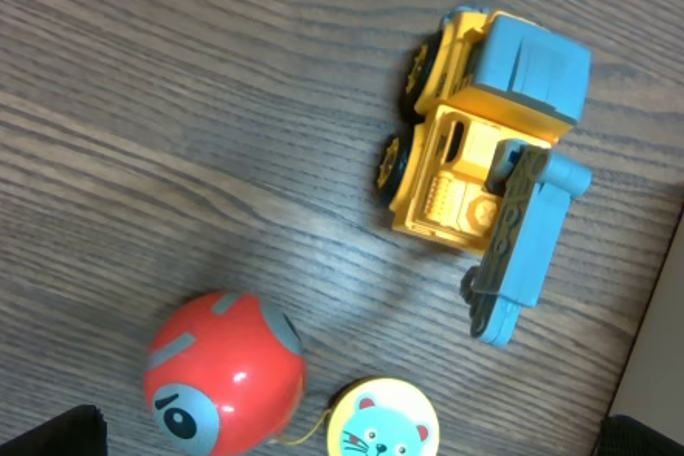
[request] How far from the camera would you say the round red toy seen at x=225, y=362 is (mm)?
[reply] 162 mm
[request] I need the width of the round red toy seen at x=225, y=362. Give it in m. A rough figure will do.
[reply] 0.05 m
